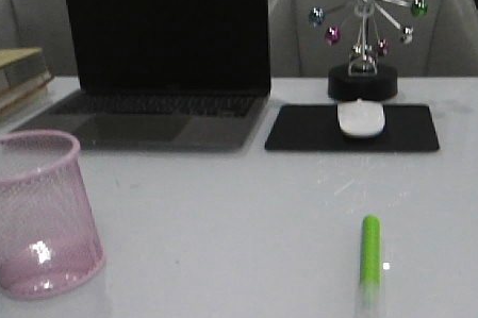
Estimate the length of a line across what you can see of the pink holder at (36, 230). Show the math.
True size ≈ 13.2 cm
Edge pixels: (15, 132), (52, 294)
Size in pixels = sqrt((52 - 15)^2 + (294 - 132)^2) = 166 px
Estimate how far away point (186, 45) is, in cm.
77.8
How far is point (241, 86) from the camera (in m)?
0.79
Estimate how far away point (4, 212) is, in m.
0.36
